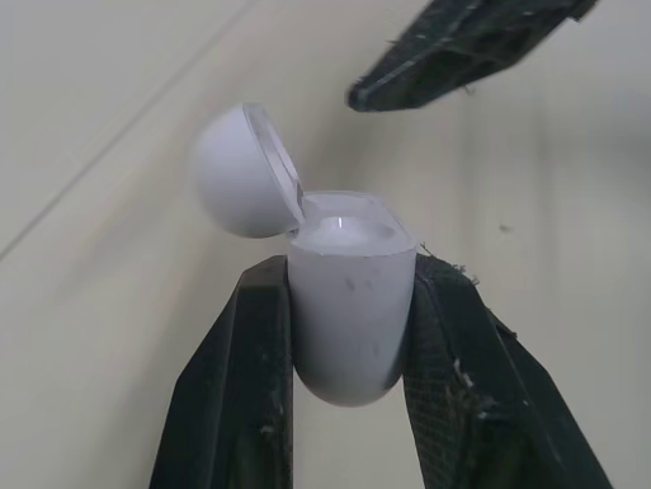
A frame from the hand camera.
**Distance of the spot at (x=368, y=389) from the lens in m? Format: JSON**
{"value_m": 0.080}

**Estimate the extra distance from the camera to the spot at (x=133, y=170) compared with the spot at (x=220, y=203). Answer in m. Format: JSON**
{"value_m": 0.187}

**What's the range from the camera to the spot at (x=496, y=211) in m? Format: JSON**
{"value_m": 0.279}

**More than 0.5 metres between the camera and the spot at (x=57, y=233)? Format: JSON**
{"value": false}

